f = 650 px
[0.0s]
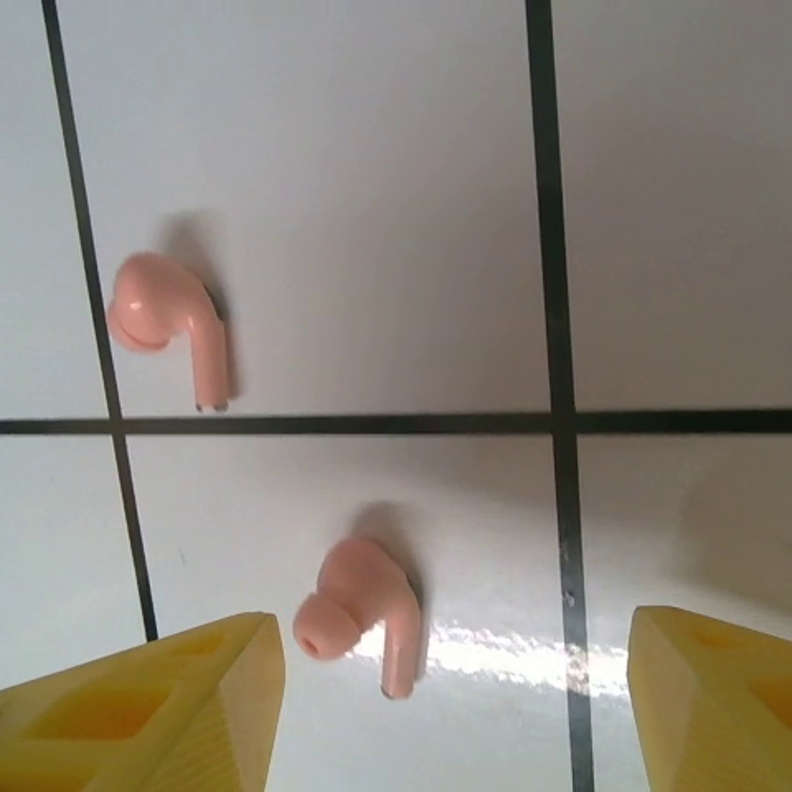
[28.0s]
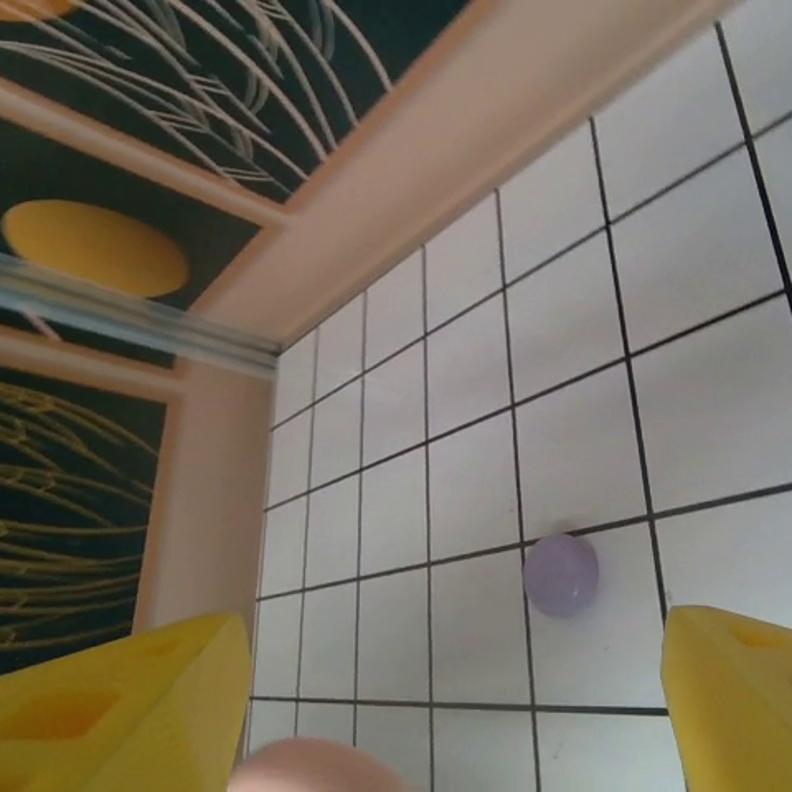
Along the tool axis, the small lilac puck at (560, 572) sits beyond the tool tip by 23.2 centimeters.
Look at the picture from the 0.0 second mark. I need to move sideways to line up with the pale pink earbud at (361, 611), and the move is 1.6 centimeters left.
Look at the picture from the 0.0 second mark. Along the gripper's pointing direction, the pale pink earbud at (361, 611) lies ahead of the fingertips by 2.1 centimeters.
